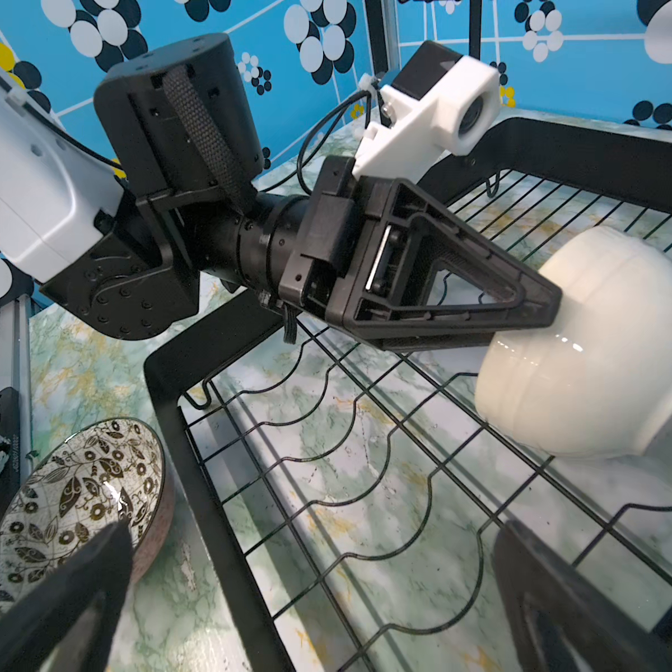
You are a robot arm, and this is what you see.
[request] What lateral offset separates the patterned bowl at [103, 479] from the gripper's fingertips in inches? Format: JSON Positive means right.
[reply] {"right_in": -6.1}
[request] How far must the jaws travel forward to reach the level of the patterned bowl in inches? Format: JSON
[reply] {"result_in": 5.8}
